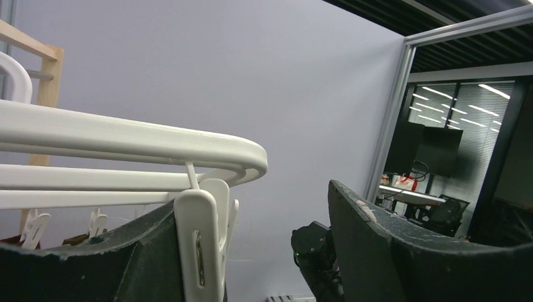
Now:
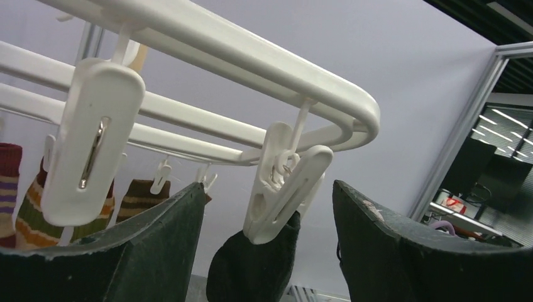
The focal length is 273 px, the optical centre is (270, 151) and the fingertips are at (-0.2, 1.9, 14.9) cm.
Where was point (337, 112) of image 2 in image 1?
[222, 163]
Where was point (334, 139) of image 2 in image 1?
[232, 177]
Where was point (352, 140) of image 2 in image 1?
[248, 175]
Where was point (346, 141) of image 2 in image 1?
[243, 177]
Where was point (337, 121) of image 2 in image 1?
[226, 167]
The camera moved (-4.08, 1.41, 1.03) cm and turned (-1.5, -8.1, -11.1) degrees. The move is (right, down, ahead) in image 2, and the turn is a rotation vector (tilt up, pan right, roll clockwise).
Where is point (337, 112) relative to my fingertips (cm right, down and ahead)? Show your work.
Match in image 1: (222, 163)
Lens distortion: small
Corrected for the turn = (222, 163) rotated by (1.5, 8.1, 11.1) degrees = (260, 150)
Shift in x = 260 − 337 = -77 px
Pixels from centre = 260 − 270 = -10 px
Depth = (focal length × move right − pixels from centre × move ahead) / shift = (273 × (-4.08) − (-10) × 1.03) / (-77) = (-1113.84 − (-10.3)) / (-77) = -1103.54 / (-77) = 14.3 cm
Right of the camera = (x − centre x) × depth / focal length = (337 − 270) × 14.3 / 273 = 3.5 cm
Down from the camera = (y − centre y) × depth / focal length = (112 − 151) × 14.3 / 273 = -2.0 cm
Offset = (right, down, depth) − fingertips = (3.5, -2.0, 14.3) − (-0.2, 1.9, 14.9) = (3.7, -3.9, -0.6) cm
Is that point where the fingertips would close? no
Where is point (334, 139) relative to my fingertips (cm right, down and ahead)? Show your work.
Match in image 1: (232, 177)
Lens distortion: small
Corrected for the turn = (232, 177) rotated by (1.5, 8.1, 11.1) degrees = (267, 166)
Shift in x = 267 − 334 = -67 px
Pixels from centre = 267 − 270 = -3 px
Depth = (focal length × move right − pixels from centre × move ahead) / shift = (273 × (-4.08) − (-3) × 1.03) / (-67) = (-1113.84 − (-3.09)) / (-67) = -1110.75 / (-67) = 16.6 cm
Right of the camera = (x − centre x) × depth / focal length = (334 − 270) × 16.6 / 273 = 3.9 cm
Down from the camera = (y − centre y) × depth / focal length = (139 − 151) × 16.6 / 273 = -0.7 cm
Offset = (right, down, depth) − fingertips = (3.9, -0.7, 16.6) − (-0.2, 1.9, 14.9) = (4.1, -2.6, 1.7) cm
Is that point where the fingertips would close? no
